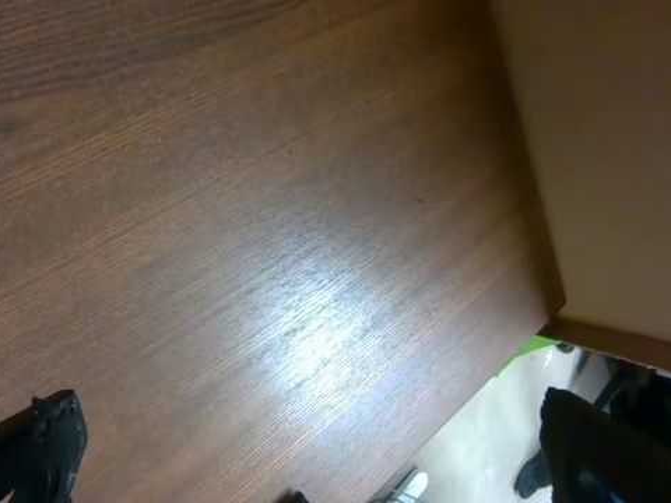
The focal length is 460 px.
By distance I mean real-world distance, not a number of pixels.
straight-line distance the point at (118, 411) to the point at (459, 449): 59.1 inches
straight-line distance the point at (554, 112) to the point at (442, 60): 4.6 inches
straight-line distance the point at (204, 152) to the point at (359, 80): 5.3 inches
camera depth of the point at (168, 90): 10.6 inches
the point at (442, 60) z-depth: 15.2 inches
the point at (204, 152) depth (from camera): 11.3 inches
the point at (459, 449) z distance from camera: 61.1 inches
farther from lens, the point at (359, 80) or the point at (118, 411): the point at (359, 80)
